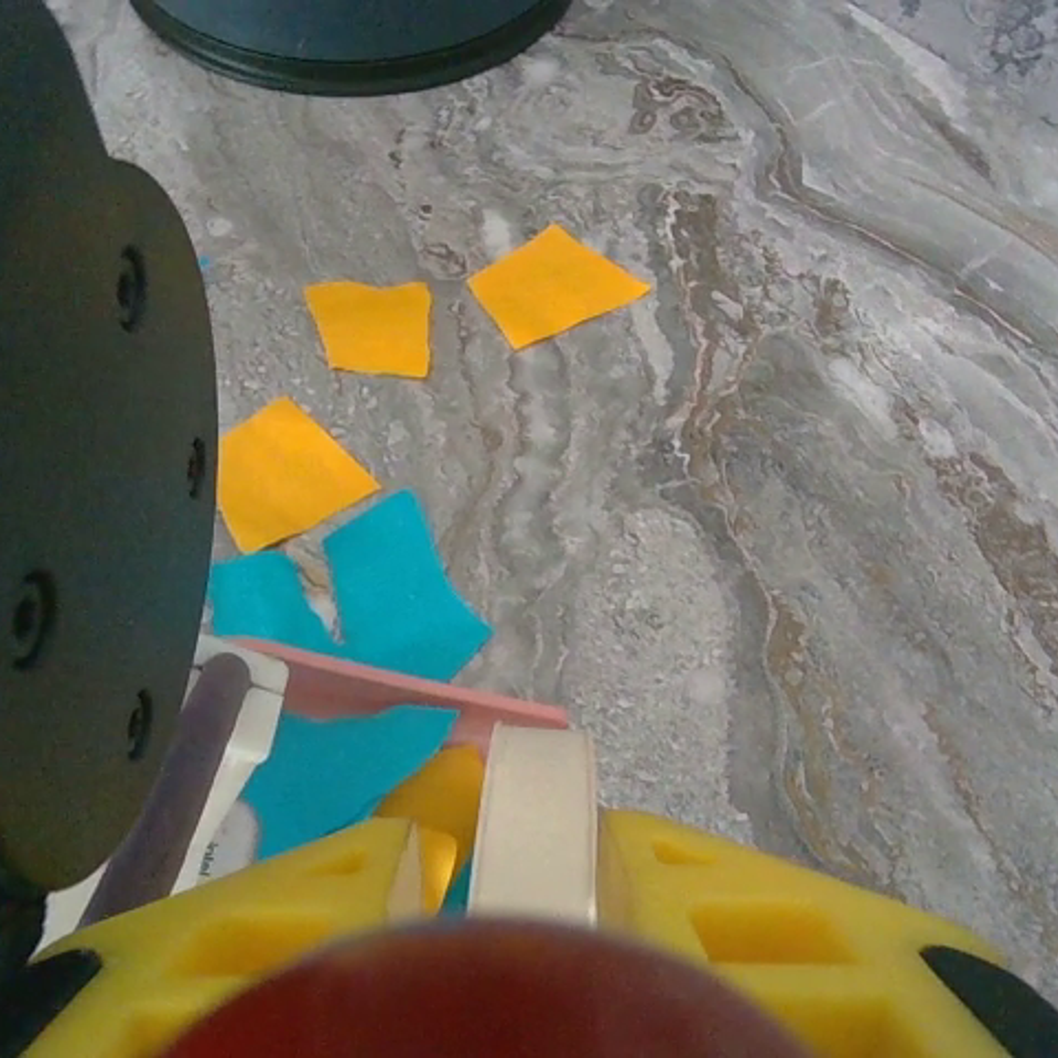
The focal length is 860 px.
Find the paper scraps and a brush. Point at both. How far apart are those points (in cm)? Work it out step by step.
Paper scraps: at (369, 327), depth: about 33.0 cm
Brush: at (530, 827), depth: about 8.6 cm
Offset in the image plane: about 12.0 cm
Depth offset = 33.0 - 8.6 = 24.4 cm
Straight-line distance = sqrt(offset in the image plane^2 + depth offset^2) = sqrt(12.0^2 + 24.4^2) = 27.2 cm
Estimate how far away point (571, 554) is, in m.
0.289
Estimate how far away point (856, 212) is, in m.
0.370
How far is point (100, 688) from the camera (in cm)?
6.2
